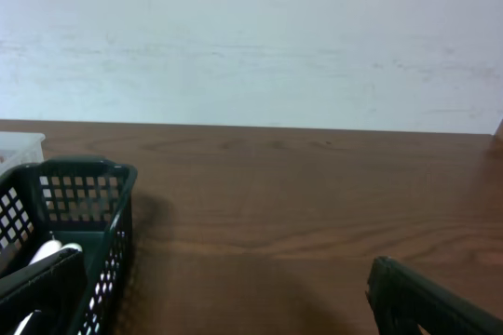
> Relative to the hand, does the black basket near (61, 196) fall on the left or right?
left
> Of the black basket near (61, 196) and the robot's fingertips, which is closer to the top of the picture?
the black basket near (61, 196)
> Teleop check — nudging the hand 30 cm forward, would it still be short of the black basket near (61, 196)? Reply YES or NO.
NO
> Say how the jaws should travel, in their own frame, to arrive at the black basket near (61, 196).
left by 17.8 cm, down by 9.4 cm and forward by 20.9 cm
